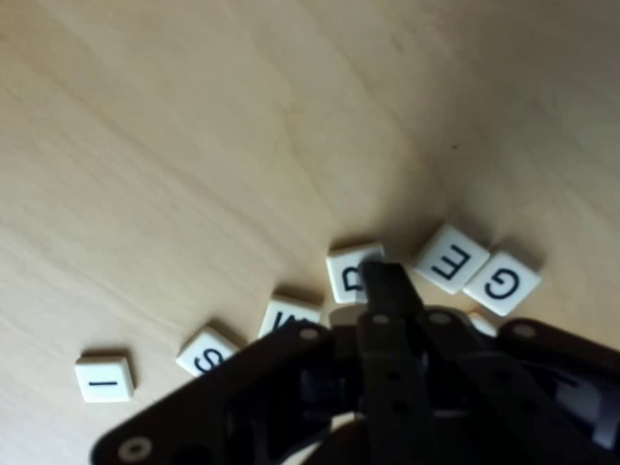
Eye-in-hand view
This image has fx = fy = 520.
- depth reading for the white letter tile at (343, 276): 17.1 centimeters
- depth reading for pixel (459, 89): 15.0 centimeters
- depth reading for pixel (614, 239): 16.9 centimeters
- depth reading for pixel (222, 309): 17.9 centimeters
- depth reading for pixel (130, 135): 15.4 centimeters
